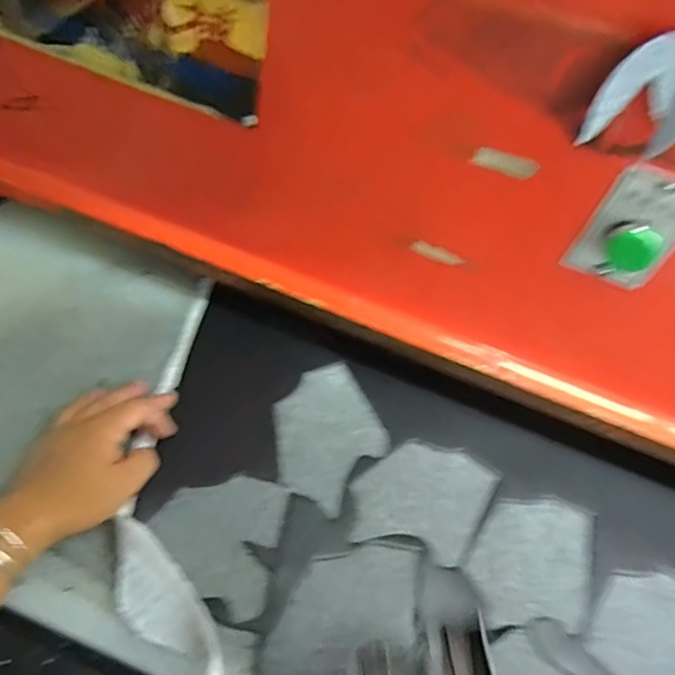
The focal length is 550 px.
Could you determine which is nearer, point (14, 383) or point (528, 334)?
point (14, 383)

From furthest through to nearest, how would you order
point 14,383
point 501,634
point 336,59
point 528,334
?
point 528,334, point 14,383, point 501,634, point 336,59

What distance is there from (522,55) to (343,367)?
322 millimetres

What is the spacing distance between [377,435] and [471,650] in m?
0.206

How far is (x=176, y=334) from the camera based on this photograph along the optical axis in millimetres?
547

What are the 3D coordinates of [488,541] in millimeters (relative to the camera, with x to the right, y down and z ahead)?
(133, 179, 478)

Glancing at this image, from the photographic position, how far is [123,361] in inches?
20.39

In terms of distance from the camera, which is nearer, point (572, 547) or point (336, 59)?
point (336, 59)

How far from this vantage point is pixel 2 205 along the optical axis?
60.0cm

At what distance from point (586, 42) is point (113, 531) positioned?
0.460 m

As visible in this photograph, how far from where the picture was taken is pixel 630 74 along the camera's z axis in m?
0.315

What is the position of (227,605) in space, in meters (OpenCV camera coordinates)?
(-0.082, 0.200, 0.407)

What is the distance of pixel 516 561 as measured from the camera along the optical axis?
46.9 cm

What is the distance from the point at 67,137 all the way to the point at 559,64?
0.448 m

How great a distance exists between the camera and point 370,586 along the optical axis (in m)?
0.435

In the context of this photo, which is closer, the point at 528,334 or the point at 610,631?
the point at 610,631

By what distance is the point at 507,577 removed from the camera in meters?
0.459

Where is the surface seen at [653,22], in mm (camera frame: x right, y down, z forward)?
(174, -173, 303)

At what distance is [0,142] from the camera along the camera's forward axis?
543mm

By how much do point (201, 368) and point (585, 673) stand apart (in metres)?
0.415

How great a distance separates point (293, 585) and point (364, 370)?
24.5cm

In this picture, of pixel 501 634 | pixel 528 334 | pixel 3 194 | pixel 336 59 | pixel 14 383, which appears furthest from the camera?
pixel 3 194

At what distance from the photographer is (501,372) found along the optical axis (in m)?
0.513
